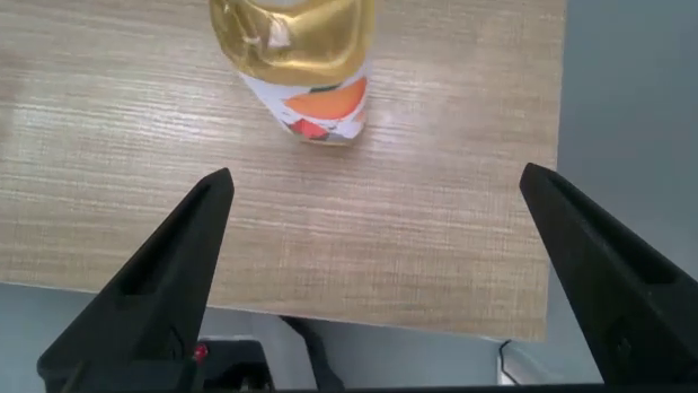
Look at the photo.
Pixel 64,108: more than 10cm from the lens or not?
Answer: Yes.
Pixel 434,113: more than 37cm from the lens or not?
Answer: No.
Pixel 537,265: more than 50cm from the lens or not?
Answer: No.
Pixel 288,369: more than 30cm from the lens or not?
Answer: Yes.
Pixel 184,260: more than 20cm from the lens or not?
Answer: No.
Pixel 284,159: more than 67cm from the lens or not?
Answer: No.
